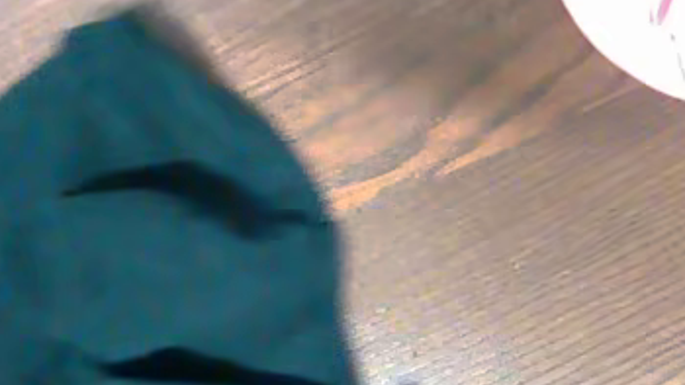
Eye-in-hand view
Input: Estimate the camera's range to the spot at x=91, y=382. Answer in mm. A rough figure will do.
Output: 330 millimeters.
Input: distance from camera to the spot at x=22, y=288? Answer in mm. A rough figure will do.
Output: 345 millimeters.
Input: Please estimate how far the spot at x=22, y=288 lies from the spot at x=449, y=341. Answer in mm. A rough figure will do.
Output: 226 millimeters.
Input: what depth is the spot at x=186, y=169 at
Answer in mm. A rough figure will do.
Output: 340 millimeters.
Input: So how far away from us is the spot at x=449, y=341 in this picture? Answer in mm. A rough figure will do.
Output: 302 millimeters.
